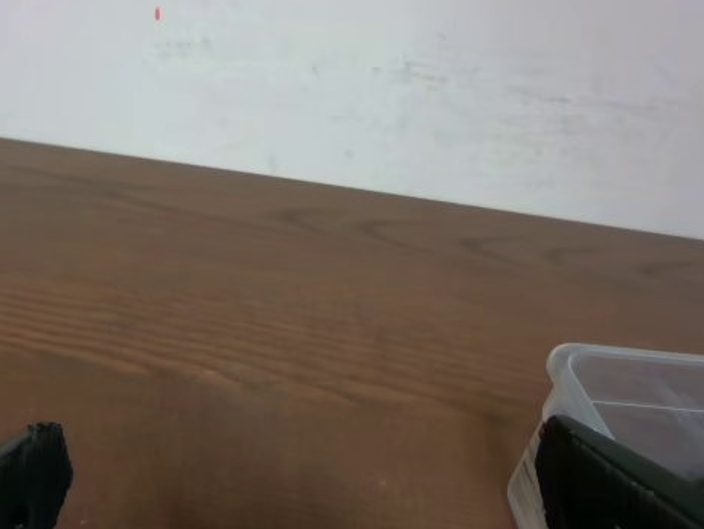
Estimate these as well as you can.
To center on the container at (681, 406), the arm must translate right.
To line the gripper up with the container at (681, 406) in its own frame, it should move 21 cm to the right and 11 cm down.
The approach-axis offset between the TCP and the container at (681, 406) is 13 cm.
